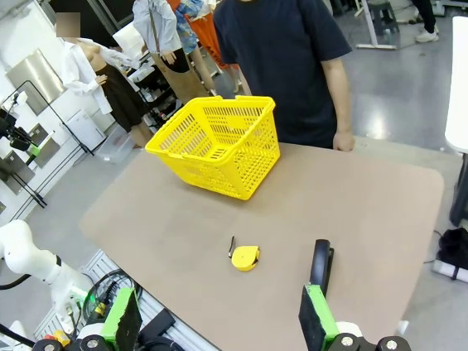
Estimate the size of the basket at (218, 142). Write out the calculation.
True size ~ 32.8 cm
Opposite edges: (189, 183), (254, 96)
Apparent size = sqrt((254 - 189)**2 + (183 - 96)**2) = 109 px
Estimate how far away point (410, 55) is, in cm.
245.4
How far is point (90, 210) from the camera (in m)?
1.198
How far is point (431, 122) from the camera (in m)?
1.849
